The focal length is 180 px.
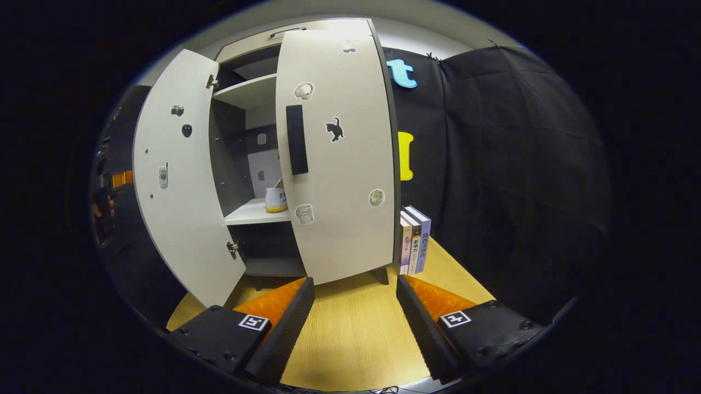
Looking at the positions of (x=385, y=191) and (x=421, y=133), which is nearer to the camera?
(x=385, y=191)

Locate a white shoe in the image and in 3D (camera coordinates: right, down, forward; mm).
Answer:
(275, 200), at (-199, -5, 432)

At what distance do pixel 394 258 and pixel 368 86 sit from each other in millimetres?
527

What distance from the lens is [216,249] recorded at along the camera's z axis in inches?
13.44

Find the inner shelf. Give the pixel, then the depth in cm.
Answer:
(247, 215), 44.5 cm

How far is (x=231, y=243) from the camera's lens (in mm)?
423

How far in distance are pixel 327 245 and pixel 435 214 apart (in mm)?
873

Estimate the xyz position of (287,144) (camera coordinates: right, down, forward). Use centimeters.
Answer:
(-12.8, -13.1, 31.7)

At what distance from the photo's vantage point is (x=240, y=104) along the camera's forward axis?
459 mm

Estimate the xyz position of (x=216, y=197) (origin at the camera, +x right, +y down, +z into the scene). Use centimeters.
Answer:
(-38.2, -1.2, 38.4)

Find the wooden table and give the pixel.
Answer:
(356, 339)

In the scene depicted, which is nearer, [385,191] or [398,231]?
[385,191]

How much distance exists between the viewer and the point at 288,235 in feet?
2.29

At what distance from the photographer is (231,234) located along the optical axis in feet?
1.43

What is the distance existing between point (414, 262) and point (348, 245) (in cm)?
28.9

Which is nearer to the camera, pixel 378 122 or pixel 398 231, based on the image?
pixel 378 122

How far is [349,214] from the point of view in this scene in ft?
1.32

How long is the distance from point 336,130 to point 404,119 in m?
0.68

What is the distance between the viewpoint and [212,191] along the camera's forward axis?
1.212 feet

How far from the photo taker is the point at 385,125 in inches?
14.11
